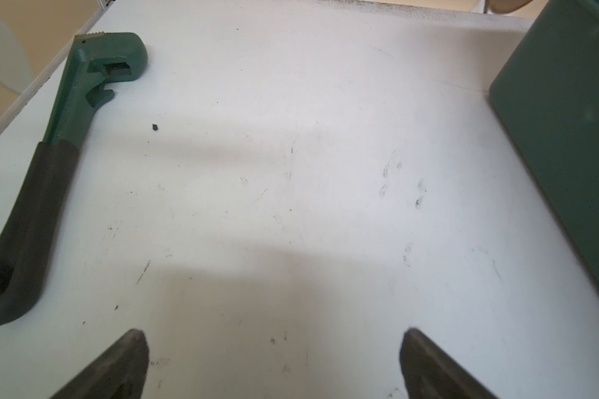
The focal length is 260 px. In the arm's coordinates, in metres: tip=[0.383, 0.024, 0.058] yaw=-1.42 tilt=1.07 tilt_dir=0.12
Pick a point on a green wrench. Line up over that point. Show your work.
Green wrench: pixel (64, 125)
Spot straight below the gripper: (268, 359)
Gap right in the image ~ -0.147 m
Gap up in the image ~ 0.135 m
Image right, in the arm's axes = (cos(yaw), sin(yaw)) = (cos(-1.42), sin(-1.42)) = (0.150, -0.989)
Image up, in the arm's axes = (-sin(yaw), cos(yaw)) = (0.989, 0.150)
Move = gap right * image right + gap up * image up = -0.147 * (0.150, -0.989) + 0.135 * (0.989, 0.150) = (0.111, 0.166) m
Goal = tip + move = (0.383, 0.024) + (0.111, 0.166) = (0.494, 0.190) m
Length of the move = sqrt(0.111**2 + 0.166**2) = 0.200 m
Lined up before the move (within 0.02 m)? 0.200 >= 0.02, so no
